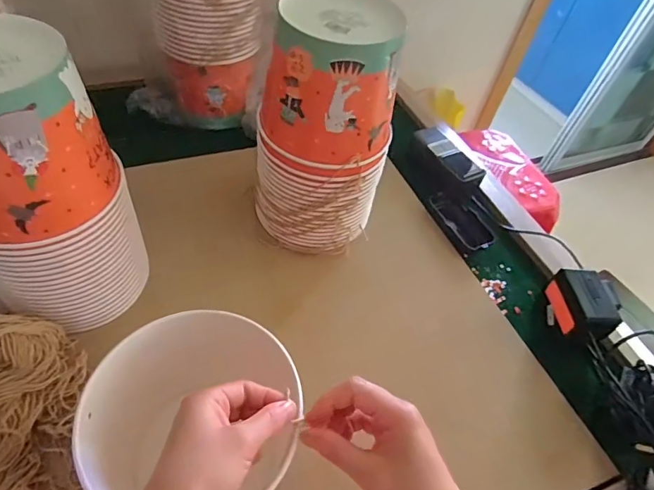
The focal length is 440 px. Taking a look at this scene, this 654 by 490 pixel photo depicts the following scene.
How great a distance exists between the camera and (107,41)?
0.653m

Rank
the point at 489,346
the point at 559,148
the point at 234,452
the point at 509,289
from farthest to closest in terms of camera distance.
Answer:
the point at 559,148 → the point at 509,289 → the point at 489,346 → the point at 234,452

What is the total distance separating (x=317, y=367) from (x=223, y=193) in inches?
10.76

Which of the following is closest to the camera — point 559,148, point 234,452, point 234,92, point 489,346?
point 234,452

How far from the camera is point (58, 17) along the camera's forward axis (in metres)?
0.604

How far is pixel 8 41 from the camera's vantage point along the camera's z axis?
0.338 m

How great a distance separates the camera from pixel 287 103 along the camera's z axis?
17.83 inches

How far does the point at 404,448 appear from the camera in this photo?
11.78 inches

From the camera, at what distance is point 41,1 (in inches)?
22.95

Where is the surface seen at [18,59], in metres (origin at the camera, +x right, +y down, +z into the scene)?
(-0.243, -0.147, 0.330)

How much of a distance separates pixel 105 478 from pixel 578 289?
0.526m

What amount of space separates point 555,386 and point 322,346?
0.274 meters

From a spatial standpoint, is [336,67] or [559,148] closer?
[336,67]

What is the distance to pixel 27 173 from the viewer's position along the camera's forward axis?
32.8 cm

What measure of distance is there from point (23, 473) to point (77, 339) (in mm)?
134

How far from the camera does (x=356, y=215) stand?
566mm

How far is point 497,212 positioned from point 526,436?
33.1cm

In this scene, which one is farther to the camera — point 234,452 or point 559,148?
point 559,148

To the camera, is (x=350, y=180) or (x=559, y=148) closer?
(x=350, y=180)

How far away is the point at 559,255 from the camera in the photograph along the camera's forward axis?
64.5cm

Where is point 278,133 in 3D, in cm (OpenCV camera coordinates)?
(-5.4, -12.4, 48.5)

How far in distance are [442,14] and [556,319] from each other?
101.3 cm

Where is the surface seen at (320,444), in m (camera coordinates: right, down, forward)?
(-0.005, 0.140, 0.309)
